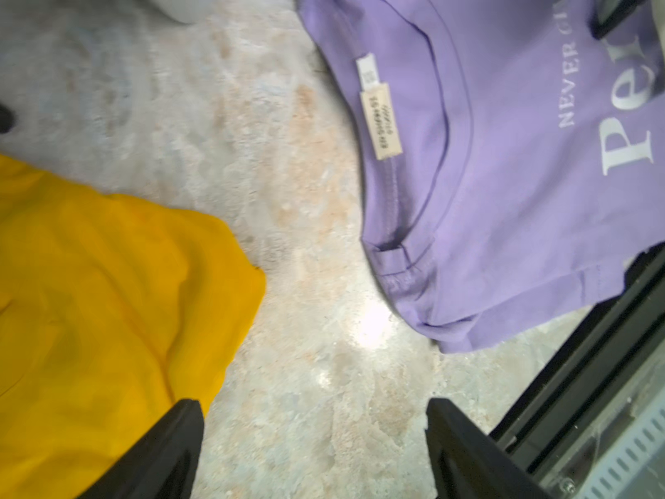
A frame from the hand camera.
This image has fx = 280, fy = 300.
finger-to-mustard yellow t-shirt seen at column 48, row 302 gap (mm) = 172
